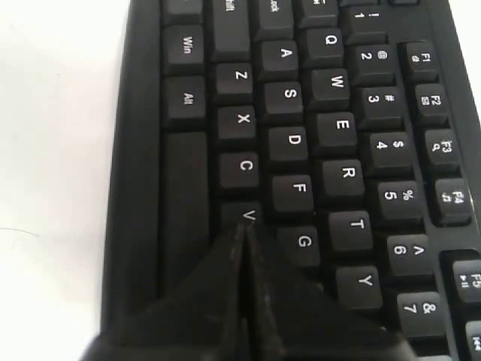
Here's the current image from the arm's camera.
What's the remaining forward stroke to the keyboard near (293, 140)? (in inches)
Roughly 1.3 in

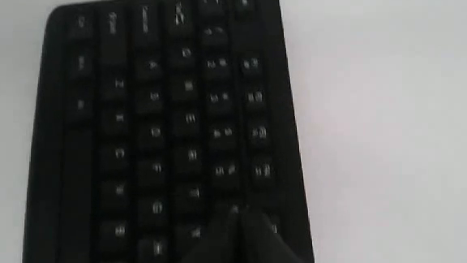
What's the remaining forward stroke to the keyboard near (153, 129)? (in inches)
Roughly 3.9 in

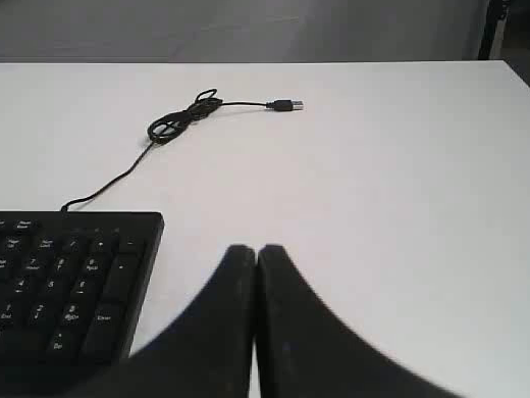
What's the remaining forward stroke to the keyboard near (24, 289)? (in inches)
Roughly 6.4 in

